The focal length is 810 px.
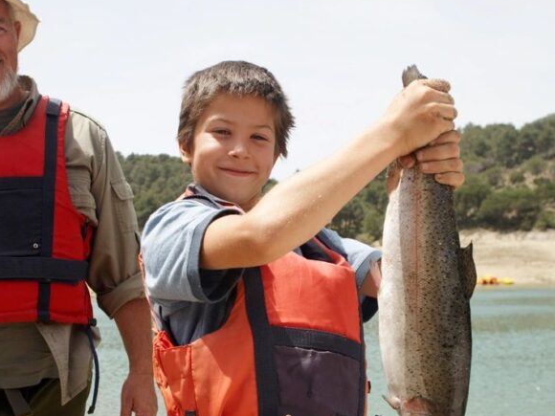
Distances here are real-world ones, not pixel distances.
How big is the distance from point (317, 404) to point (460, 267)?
2.09ft

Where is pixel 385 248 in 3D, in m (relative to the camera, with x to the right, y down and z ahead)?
(0.34, 0.13, 2.59)

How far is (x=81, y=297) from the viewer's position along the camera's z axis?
13.0 feet

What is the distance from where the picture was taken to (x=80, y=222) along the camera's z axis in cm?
405

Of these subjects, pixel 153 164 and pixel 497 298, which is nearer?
pixel 497 298

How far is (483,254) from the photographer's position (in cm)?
5550

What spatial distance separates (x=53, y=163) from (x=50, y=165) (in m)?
0.02

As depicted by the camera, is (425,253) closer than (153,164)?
Yes

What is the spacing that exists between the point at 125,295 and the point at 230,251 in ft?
6.67

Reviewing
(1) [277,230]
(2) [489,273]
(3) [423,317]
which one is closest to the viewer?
(1) [277,230]

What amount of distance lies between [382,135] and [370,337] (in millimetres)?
19479

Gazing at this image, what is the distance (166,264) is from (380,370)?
13060mm

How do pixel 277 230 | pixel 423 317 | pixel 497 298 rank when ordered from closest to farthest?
pixel 277 230, pixel 423 317, pixel 497 298

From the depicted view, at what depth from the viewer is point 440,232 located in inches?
101

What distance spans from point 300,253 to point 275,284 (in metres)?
0.31

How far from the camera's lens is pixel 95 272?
4205 mm

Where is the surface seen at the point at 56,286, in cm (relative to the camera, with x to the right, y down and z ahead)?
(-105, 37, 381)

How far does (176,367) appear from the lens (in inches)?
99.3

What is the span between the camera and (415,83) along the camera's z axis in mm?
2330

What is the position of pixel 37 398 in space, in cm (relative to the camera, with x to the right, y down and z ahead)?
(-113, 90, 373)

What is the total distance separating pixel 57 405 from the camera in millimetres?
3808

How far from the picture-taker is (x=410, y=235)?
2576 millimetres

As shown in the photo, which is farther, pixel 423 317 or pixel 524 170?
pixel 524 170
